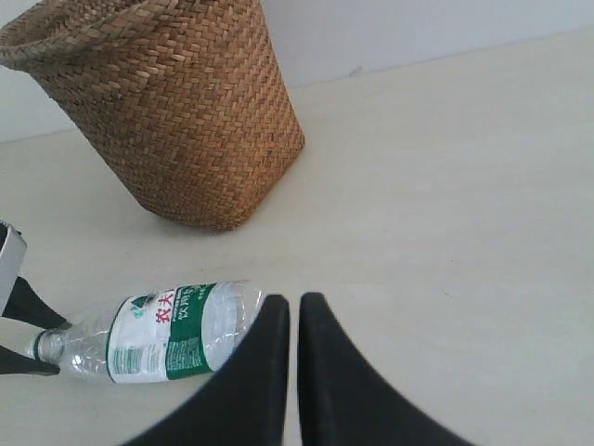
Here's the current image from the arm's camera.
Query: Where along the depth axis is the surface at column 73, row 154, counting from the camera, in millimetres? Roughly is fine.
Result: 824 millimeters.
Query: How far does the surface at column 97, row 136 lie from the point of view of this shot, in millimetres? Roughly is fine.
Result: 436 millimeters.
Query: Compute the norm of the vector from the surface at column 307, row 176 to the surface at column 161, row 428. Use millimetres. Roughly is fine.
Result: 475 millimeters.
